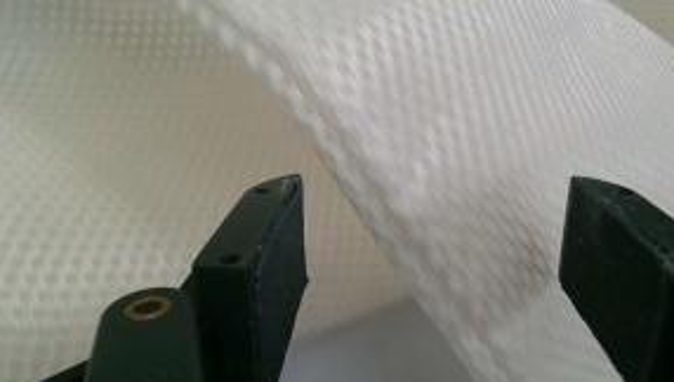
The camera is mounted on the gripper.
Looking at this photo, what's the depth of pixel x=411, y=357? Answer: 20.6 cm or so.
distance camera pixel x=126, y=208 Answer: Estimated at 19.8 cm.
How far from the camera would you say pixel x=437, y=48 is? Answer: 15.6 cm.
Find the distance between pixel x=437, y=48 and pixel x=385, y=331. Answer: It comes to 11.4 cm.
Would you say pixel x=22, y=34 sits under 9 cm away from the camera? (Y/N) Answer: N
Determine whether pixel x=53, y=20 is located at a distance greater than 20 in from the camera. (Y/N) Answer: N
